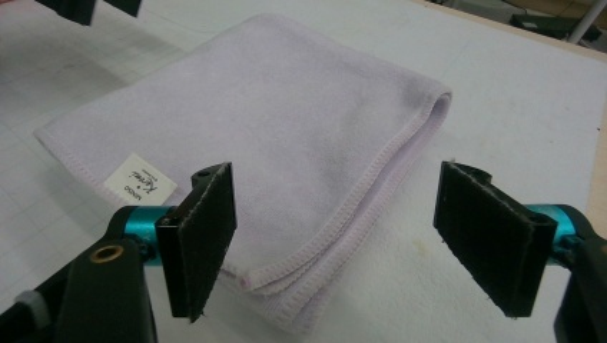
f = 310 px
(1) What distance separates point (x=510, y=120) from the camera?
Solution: 241 millimeters
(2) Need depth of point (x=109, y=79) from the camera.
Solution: 256 millimeters
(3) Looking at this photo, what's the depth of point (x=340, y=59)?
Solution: 211 millimeters
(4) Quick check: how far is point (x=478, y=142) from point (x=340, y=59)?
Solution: 116 millimeters
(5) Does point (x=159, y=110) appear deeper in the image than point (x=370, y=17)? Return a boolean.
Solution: false
